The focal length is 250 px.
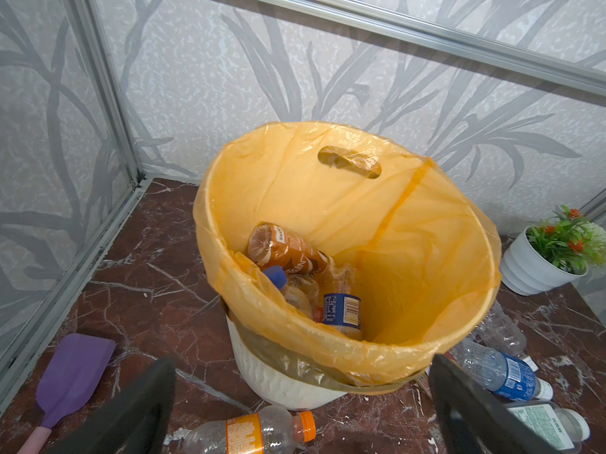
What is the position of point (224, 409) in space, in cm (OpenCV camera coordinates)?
(-11.2, 24.2, 36.1)

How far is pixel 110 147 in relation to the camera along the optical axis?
21.98 inches

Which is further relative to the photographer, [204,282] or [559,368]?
[559,368]

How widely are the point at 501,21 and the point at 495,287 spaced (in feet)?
1.594

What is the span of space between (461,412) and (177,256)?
0.516 m

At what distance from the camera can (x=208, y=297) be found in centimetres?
46.1

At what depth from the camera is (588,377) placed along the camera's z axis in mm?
511

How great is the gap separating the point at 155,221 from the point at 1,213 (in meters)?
0.216

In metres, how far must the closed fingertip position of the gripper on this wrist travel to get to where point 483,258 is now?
0.209

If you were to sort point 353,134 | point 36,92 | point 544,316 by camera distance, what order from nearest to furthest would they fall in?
point 353,134 < point 36,92 < point 544,316

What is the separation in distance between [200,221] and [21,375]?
0.395 meters

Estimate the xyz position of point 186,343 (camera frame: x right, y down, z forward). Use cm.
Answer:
(-18.6, 17.4, 40.5)

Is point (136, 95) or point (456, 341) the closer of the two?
point (456, 341)

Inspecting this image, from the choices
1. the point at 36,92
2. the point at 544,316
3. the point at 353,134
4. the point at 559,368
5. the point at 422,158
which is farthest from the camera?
the point at 544,316

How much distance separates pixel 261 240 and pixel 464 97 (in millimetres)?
505

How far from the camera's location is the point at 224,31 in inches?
17.80

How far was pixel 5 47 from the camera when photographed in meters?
0.335

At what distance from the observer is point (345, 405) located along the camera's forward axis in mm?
394

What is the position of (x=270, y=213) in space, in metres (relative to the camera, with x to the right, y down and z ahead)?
(-0.049, -0.019, 0.380)

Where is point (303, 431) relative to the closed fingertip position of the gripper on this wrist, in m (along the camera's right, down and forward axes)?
(0.002, 0.195, 0.234)

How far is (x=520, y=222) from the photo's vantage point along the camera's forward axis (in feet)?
2.482

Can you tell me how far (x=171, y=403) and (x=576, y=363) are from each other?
775 mm

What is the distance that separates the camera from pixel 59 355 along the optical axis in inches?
13.58

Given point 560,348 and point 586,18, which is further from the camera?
point 560,348

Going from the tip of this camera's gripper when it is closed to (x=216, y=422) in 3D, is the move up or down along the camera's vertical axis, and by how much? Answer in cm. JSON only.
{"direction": "down", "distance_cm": 17.8}

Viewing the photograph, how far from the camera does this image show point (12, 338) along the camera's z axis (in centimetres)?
40.2

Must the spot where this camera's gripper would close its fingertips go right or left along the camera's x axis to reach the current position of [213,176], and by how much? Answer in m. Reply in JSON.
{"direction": "left", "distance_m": 0.076}
